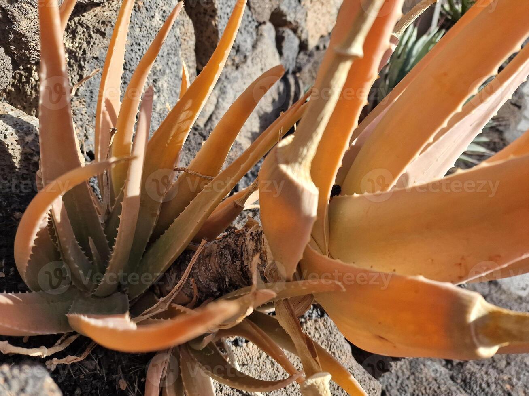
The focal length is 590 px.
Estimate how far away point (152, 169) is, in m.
0.708
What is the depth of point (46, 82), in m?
0.598
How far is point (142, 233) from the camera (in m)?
0.699
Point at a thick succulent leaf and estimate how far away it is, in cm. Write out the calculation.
Pixel: (129, 201)
Edge pixels: (110, 293), (151, 86)
Size in pixels = sqrt((151 - 110)^2 + (293 - 86)^2) = 211 px
Actual size: about 23.0 cm
Distance = focal length * actual size / size in pixels = 590 * 23.0 / 211 = 64.3 cm
